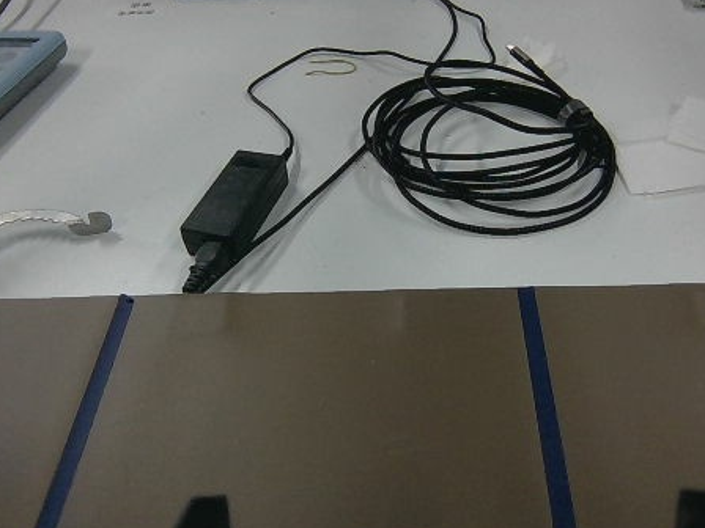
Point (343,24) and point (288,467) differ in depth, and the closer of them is point (288,467).
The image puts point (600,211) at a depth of 58 centimetres.
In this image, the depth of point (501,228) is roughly 57 centimetres.
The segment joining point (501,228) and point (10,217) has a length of 40 centimetres.
